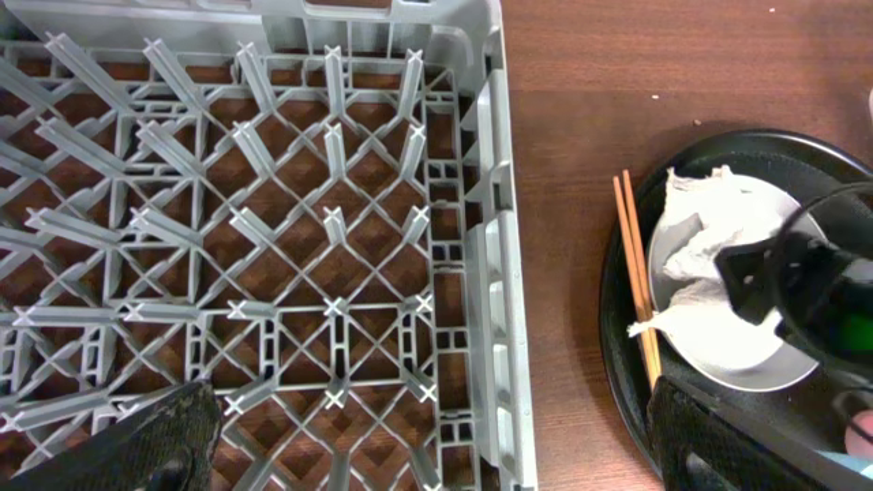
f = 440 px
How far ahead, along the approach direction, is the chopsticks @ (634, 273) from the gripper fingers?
242 mm or so.
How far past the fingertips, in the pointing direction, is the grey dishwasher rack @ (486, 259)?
About 195 mm.
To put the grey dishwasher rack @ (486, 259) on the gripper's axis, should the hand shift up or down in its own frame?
It's down in the gripper's frame.
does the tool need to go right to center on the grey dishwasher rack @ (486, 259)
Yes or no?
yes
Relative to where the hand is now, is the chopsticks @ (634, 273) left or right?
Pretty sure it's right.
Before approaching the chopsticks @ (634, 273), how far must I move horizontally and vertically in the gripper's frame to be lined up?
The gripper should go 161 mm right and 105 mm down.
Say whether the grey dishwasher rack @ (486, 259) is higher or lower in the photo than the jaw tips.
In the photo, the grey dishwasher rack @ (486, 259) appears higher than the jaw tips.
